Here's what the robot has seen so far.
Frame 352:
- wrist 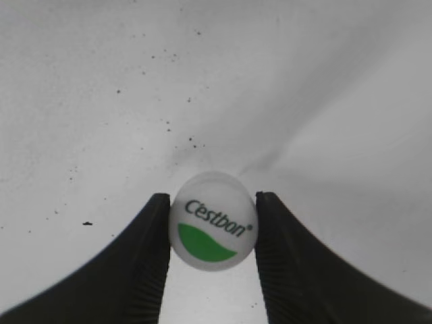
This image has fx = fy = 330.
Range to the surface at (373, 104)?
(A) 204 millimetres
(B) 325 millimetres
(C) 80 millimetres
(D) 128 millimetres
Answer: (D)
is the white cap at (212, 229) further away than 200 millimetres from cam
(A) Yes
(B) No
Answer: (B)
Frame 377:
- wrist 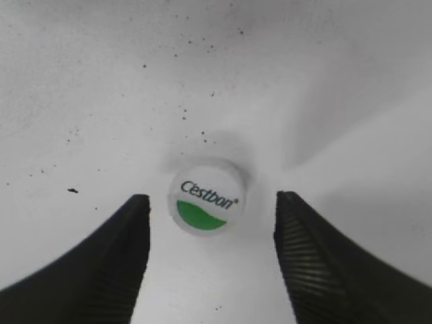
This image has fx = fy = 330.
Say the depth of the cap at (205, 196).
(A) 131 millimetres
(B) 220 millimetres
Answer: (A)
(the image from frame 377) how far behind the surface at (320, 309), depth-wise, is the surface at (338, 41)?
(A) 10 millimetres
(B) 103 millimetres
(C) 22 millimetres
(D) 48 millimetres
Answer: (D)
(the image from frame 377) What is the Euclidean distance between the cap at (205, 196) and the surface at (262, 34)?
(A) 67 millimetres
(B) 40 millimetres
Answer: (A)
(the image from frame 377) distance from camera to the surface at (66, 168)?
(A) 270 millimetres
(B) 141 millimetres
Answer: (B)
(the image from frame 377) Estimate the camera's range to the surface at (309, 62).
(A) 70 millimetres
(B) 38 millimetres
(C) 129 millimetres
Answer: (C)
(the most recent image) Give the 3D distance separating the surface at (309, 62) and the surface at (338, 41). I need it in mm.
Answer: 13 millimetres
